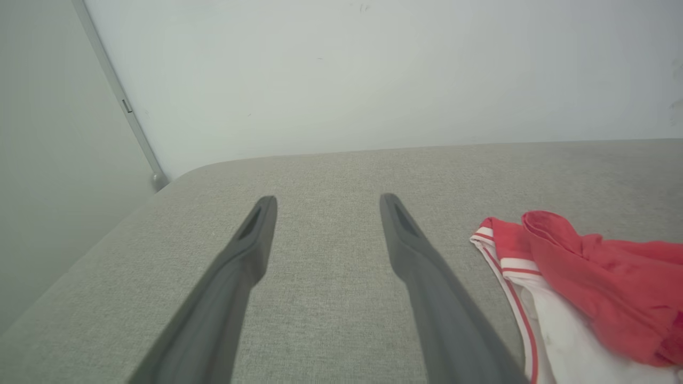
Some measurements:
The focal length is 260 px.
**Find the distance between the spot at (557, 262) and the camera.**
Close to 7.5 inches.

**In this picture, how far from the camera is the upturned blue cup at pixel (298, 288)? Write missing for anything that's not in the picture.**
missing

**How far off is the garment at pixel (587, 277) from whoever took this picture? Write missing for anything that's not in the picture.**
It's about 6.7 inches away.

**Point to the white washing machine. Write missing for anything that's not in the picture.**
missing

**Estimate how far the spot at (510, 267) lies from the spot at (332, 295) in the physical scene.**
6.1 inches

